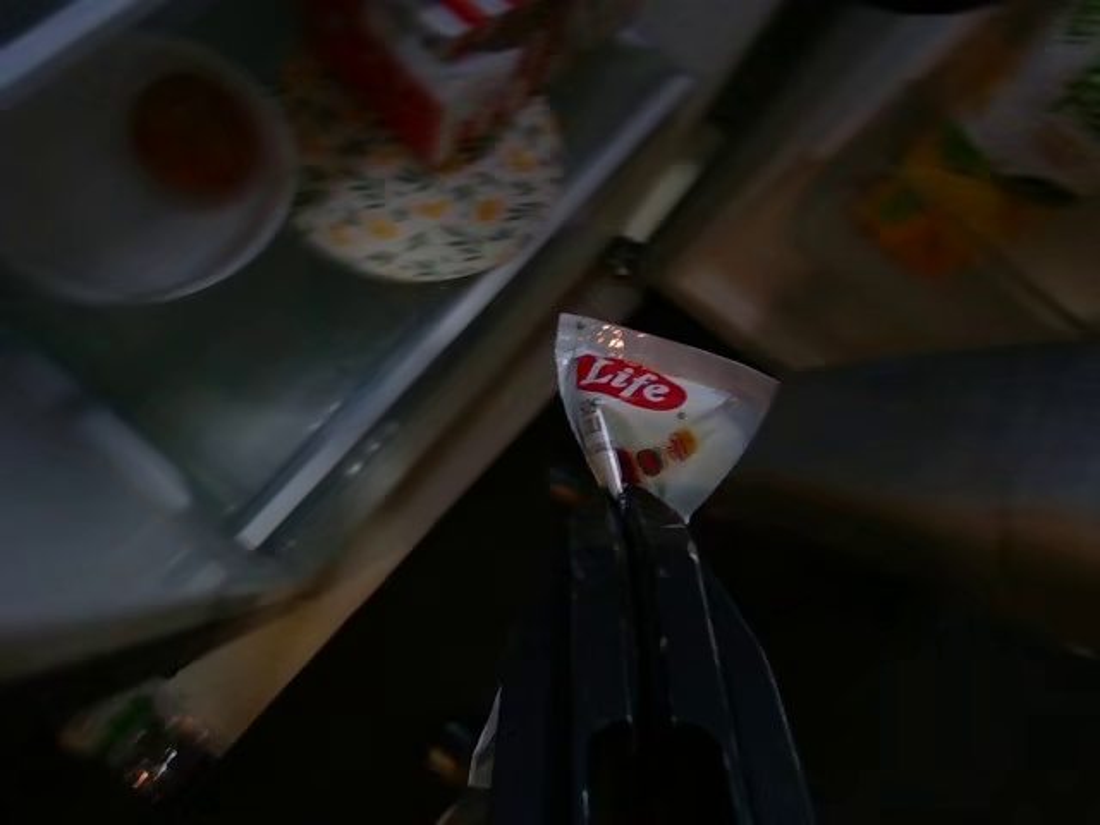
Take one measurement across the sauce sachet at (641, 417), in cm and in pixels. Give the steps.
Physical span ≈ 3.7 cm
Edge pixels: (559, 391), (744, 451)
Apparent span = √((744 - 559)² + (451 - 391)²) = 194 px
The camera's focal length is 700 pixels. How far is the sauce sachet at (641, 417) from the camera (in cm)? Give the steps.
Depth = focal length · physical span / apparent span = 700 · 3.7 / 194 = 13.4 cm
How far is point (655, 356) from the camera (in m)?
0.13
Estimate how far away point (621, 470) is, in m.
0.12
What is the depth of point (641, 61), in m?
0.45
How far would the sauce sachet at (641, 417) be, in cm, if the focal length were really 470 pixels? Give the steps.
Depth = focal length · physical span / apparent span = 470 · 3.7 / 194 = 9.0 cm
